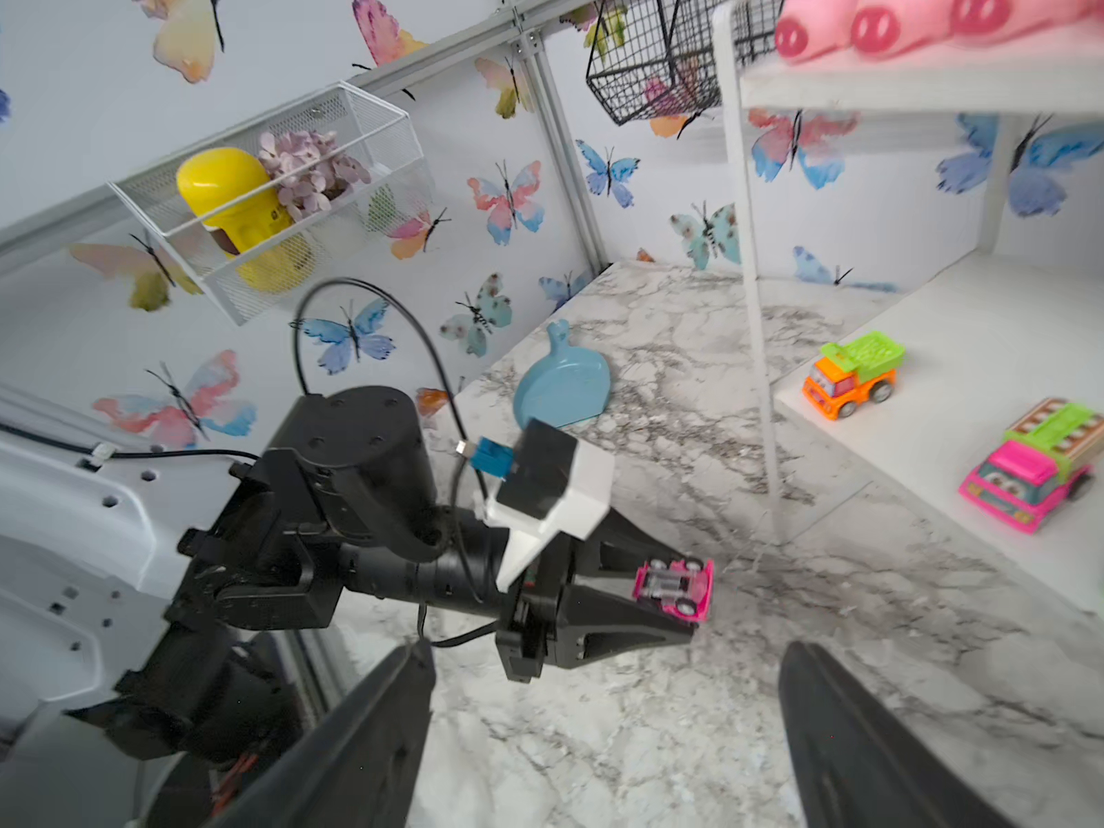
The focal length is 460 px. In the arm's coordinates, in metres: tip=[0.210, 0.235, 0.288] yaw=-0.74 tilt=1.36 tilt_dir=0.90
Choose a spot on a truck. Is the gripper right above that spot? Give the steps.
Truck: at (1033, 472)
Going straight down, the gripper lands: below the image
Offset right in the image ≈ 0.159 m
Offset up in the image ≈ 0.093 m
Image right, in the arm's axes = (cos(yaw), sin(yaw)) = (cos(-0.74), sin(-0.74)) = (0.738, -0.674)
Image up, in the arm's axes = (-sin(yaw), cos(yaw)) = (0.674, 0.738)
Move = offset right × image right + offset up × image up = 0.159 × (0.738, -0.674) + 0.093 × (0.674, 0.738) = (0.180, -0.039) m
New position = tip + move = (0.210, 0.235) + (0.180, -0.039) = (0.390, 0.196) m
Distance to move = √(0.180² + (-0.039)²) = 0.184 m
Lined up (within 0.02 m)? 0.184 ≥ 0.02, so no
